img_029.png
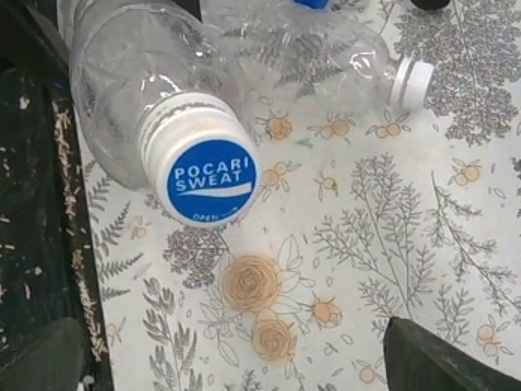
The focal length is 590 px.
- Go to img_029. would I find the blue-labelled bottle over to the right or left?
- Left.
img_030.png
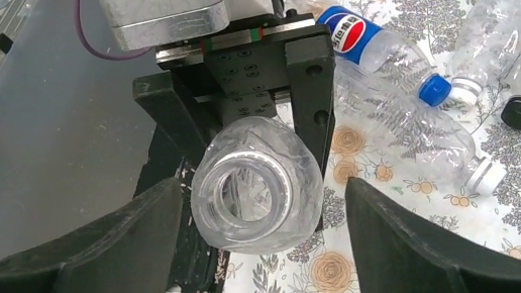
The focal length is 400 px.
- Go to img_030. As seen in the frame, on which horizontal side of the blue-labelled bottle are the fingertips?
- Left.
